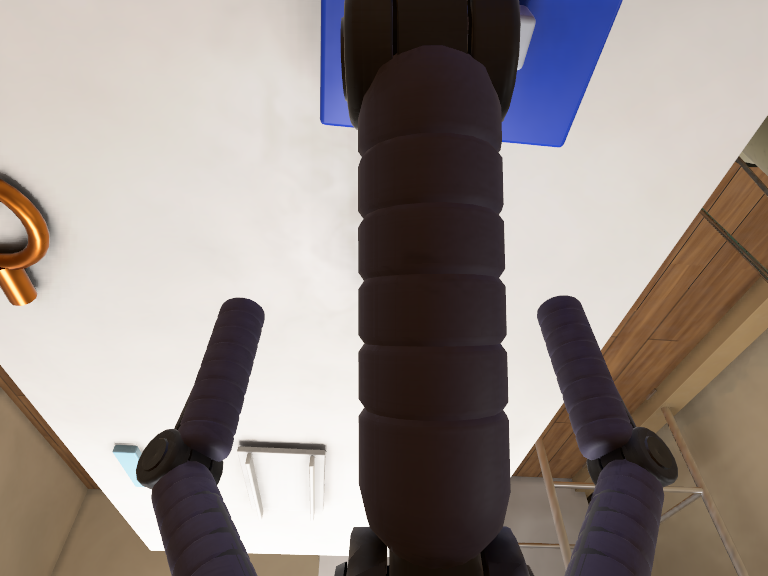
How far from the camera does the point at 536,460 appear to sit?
8.905ft

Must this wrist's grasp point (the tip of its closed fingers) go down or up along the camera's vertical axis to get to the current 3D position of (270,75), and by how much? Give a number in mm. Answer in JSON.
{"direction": "up", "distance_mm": 98}

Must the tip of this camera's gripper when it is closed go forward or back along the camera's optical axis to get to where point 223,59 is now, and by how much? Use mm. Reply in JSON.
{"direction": "forward", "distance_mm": 114}

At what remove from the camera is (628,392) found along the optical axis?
220.4cm

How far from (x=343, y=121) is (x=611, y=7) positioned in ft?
0.315

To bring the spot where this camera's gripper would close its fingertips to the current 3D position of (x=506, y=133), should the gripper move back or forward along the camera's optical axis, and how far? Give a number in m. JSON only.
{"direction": "forward", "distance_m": 0.051}

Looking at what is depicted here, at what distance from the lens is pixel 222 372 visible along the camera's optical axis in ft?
0.415

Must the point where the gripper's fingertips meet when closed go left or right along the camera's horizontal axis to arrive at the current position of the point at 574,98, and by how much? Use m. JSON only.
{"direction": "right", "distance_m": 0.064}

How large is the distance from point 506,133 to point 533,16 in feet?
0.149

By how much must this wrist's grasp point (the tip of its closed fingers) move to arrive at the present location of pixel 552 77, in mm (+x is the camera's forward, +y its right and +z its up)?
(36, 54, 60)

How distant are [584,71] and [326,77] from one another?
0.090m

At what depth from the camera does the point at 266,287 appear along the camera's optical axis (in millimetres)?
363

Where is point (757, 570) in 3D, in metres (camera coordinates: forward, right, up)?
(1.830, 1.448, -1.095)

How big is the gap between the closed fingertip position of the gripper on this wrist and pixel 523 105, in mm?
83

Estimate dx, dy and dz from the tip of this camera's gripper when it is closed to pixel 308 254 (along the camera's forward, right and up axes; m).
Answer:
(0.209, -0.059, 0.010)

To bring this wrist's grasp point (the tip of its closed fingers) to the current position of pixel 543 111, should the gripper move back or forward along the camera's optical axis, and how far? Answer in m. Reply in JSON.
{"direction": "forward", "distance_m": 0.045}

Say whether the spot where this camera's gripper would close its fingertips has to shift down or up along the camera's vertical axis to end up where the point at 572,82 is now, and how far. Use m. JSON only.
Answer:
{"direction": "up", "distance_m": 0.059}

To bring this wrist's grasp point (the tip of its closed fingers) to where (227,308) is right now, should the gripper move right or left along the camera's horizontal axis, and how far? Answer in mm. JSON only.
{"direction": "left", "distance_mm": 52}

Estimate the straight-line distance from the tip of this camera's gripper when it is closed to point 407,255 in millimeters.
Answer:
92

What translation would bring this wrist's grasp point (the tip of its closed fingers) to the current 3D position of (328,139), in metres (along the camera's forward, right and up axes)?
(0.146, -0.037, 0.073)
